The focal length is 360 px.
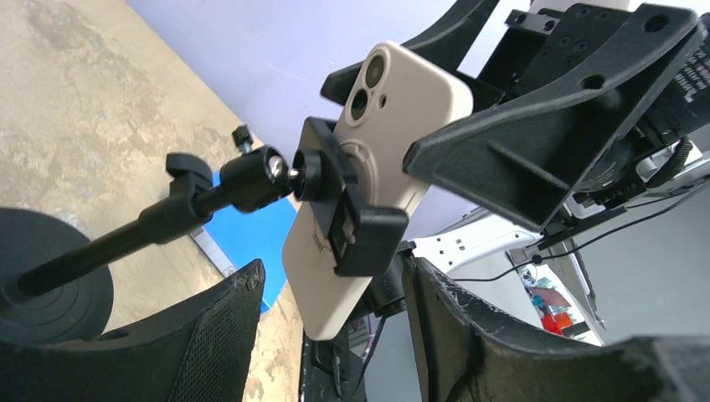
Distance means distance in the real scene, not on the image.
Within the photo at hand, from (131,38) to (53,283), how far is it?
0.370 meters

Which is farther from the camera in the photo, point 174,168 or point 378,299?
point 378,299

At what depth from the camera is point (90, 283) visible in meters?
0.257

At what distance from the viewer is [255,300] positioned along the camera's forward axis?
0.132 metres

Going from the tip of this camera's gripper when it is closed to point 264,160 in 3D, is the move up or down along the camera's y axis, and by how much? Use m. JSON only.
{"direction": "up", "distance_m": 0.045}

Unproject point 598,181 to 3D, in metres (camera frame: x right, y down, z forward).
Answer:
(0.170, -0.017, 0.254)

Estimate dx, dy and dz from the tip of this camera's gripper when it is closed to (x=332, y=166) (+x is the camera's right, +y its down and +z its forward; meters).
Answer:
(-0.005, -0.042, 0.017)

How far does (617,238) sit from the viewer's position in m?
2.544

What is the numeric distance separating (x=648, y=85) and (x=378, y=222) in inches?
4.76

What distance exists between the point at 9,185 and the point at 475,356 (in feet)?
1.093

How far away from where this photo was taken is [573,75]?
0.470 feet

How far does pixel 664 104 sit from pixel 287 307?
0.415 m

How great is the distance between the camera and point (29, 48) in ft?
1.066

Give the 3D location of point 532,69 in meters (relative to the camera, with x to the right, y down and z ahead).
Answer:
(0.090, -0.071, 0.187)

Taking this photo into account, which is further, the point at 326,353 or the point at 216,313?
the point at 326,353

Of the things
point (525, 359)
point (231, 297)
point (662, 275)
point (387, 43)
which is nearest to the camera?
point (525, 359)

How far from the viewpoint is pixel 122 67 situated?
41.6 cm

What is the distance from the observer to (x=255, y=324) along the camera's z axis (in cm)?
13.3

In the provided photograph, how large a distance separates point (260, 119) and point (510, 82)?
1.728ft

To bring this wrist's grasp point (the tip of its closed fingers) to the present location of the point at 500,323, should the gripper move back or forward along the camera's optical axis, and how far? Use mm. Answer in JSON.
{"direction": "back", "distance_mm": 68}

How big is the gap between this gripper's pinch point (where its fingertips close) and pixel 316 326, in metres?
0.057

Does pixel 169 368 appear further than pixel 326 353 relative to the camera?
No

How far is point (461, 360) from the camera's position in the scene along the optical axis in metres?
0.084

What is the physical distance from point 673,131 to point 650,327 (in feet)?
9.422

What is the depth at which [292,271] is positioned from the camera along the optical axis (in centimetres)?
21.2

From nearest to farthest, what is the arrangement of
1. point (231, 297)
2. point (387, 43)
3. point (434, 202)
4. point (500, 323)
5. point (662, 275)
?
point (500, 323), point (231, 297), point (387, 43), point (434, 202), point (662, 275)

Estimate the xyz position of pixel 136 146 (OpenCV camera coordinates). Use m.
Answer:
(-0.235, -0.060, 0.374)
